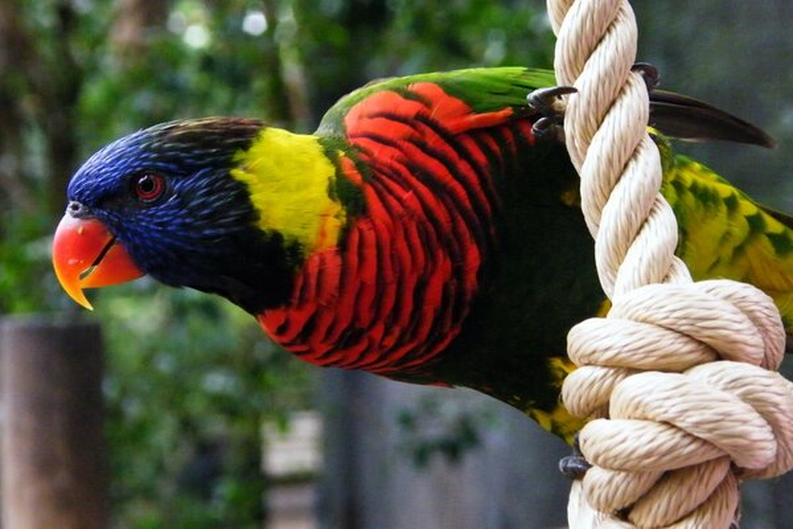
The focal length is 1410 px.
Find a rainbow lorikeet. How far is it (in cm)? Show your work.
Location: (403, 226)
Endpoints: (65, 216), (789, 242)
Size in the image = sqrt((789 - 65)^2 + (242 - 216)^2) = 724 px
True size ≈ 17.5 cm
Distance = focal length * true size / size in the image = 1410 * 17.5 / 724 = 34.1 cm
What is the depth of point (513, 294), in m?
0.349
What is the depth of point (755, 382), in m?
0.208
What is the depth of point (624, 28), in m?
0.222
